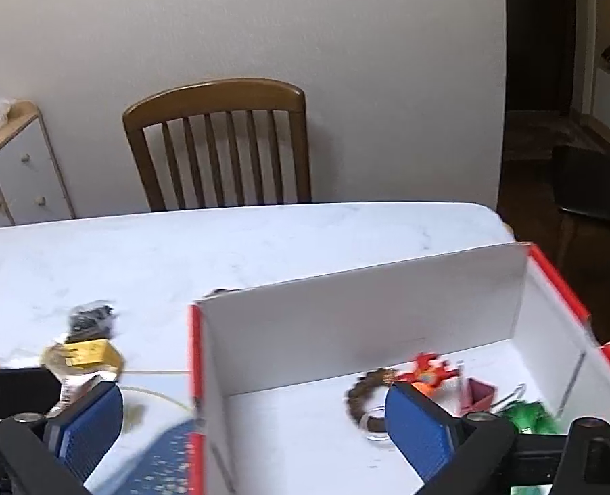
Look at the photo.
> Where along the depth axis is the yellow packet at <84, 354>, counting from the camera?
43.2 centimetres
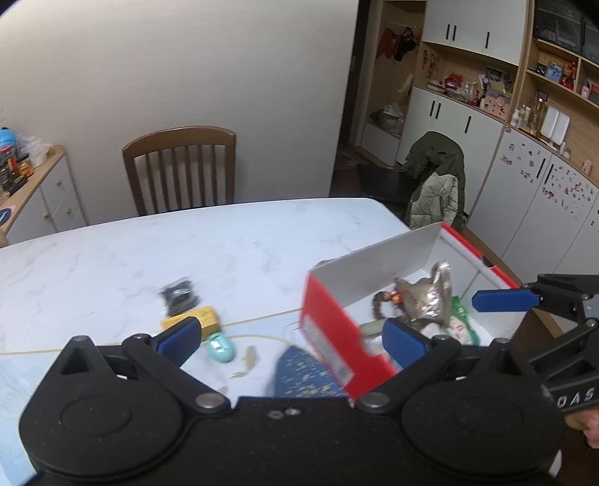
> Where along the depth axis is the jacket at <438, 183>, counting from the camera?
121.5 centimetres
